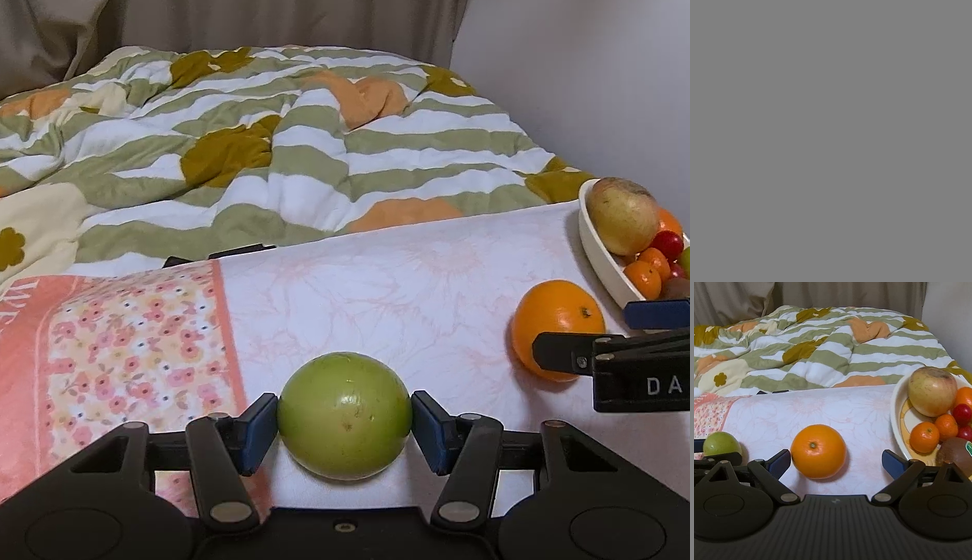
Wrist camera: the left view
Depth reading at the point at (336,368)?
134 mm
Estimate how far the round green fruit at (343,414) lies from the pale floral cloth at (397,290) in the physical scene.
115 mm
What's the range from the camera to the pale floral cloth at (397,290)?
227 mm
